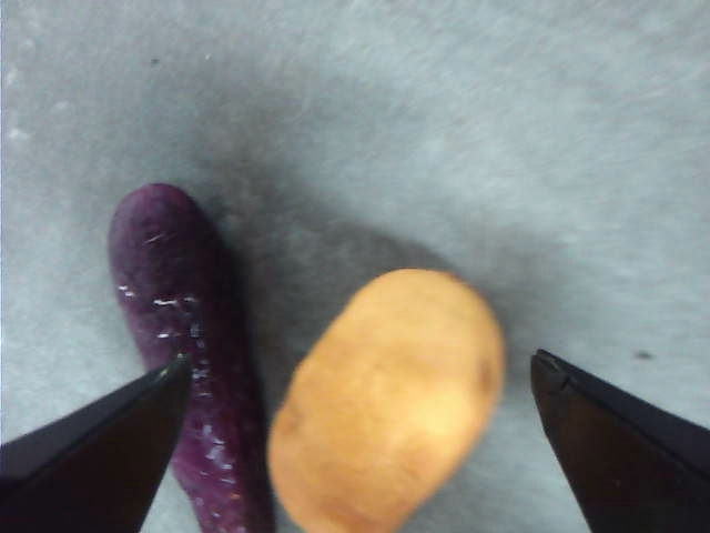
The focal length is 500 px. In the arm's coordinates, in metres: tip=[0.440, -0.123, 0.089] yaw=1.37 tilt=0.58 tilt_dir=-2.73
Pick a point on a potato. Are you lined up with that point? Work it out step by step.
Potato: at (388, 401)
Where the gripper would land: (382, 364)
Error right in the image ~ 0.002 m
Error up in the image ~ -0.010 m
Image right, in the arm's axes = (cos(yaw), sin(yaw)) = (cos(1.37), sin(1.37)) = (0.199, 0.980)
Image up, in the arm's axes = (-sin(yaw), cos(yaw)) = (-0.980, 0.199)
Move = error right * image right + error up * image up = 0.002 * (0.199, 0.980) + (-0.010) * (-0.980, 0.199) = (0.010, 0.000) m
Goal = tip + move = (0.440, -0.123) + (0.010, 0.000) = (0.450, -0.123) m
Distance to move = sqrt(0.010**2 + 0.000**2) = 0.010 m
Lined up (within 0.02 m)? 0.010 < 0.02, so yes
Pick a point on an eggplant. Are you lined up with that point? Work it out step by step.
Eggplant: at (190, 334)
Where the gripper would land: (382, 364)
Error right in the image ~ -0.084 m
Error up in the image ~ 0.008 m
Image right, in the arm's axes = (cos(yaw), sin(yaw)) = (cos(1.37), sin(1.37)) = (0.199, 0.980)
Image up, in the arm's axes = (-sin(yaw), cos(yaw)) = (-0.980, 0.199)
Move = error right * image right + error up * image up = -0.084 * (0.199, 0.980) + 0.008 * (-0.980, 0.199) = (-0.025, -0.081) m
Goal = tip + move = (0.440, -0.123) + (-0.025, -0.081) = (0.415, -0.204) m
Distance to move = sqrt((-0.025)**2 + (-0.081)**2) = 0.085 m
Lined up (within 0.02 m)? 0.085 >= 0.02, so no
